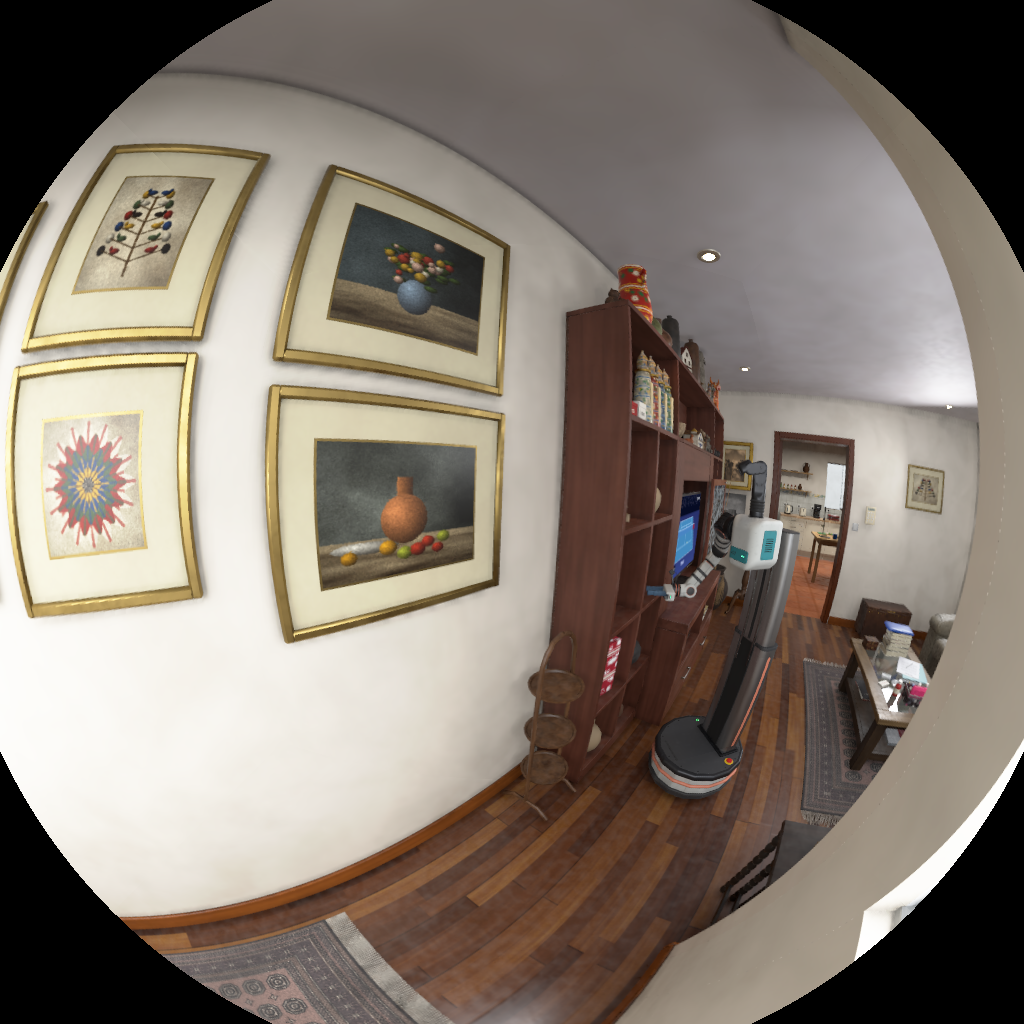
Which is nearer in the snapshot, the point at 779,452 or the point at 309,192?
the point at 309,192

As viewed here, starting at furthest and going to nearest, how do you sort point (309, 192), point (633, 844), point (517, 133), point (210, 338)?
point (633, 844) > point (517, 133) > point (309, 192) > point (210, 338)

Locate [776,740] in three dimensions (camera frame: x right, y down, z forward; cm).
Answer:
(167.3, 144.5, 134.1)

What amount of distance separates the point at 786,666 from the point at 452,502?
3177mm

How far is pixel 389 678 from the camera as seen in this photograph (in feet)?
2.704

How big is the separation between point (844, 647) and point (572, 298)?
4049 millimetres

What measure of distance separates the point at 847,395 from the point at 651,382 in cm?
335.3

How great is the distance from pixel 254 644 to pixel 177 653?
18.8 centimetres

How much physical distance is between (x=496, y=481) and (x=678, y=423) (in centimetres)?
112.2

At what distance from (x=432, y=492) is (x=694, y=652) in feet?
7.662

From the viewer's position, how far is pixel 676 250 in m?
1.150

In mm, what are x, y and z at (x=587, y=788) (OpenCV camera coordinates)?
(382, 1398, 1296)

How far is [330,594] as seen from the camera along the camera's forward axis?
677 millimetres

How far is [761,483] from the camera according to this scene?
1.071 metres

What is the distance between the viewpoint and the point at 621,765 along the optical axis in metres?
1.437

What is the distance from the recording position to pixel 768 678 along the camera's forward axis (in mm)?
2007

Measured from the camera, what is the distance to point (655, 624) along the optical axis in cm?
172.5

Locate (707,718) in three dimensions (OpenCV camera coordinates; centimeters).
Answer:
(102.4, 108.1, 134.9)

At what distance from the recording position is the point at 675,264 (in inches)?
50.04

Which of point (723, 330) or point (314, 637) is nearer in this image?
point (314, 637)

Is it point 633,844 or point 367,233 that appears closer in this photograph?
point 367,233

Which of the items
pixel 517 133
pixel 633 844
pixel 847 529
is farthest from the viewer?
pixel 847 529

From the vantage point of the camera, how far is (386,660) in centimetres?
81.4
